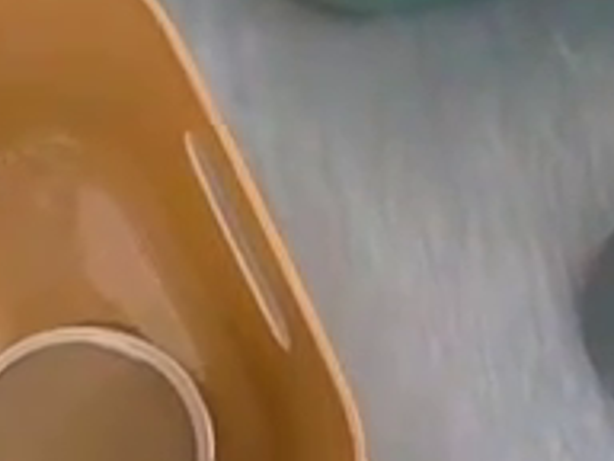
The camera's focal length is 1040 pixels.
Q: I wonder if pixel 43,177 is further away from the camera than pixel 36,420.
A: yes
Q: Need depth of pixel 350,1 from the camera.
A: Close to 14.2 inches.
Q: Which object has the greater depth, pixel 161,129 or pixel 564,75?
A: Pixel 564,75 lies farther out.
Q: Checking: how far is pixel 497,1 from my camera right now?
A: Estimated at 15.3 inches.
Q: Please tell me the depth of pixel 52,241 as seen from the camera.
A: That's 14.0 inches.
Q: Give an estimate of the distance between pixel 350,1 and pixel 564,75.
A: I'd say 3.4 inches.
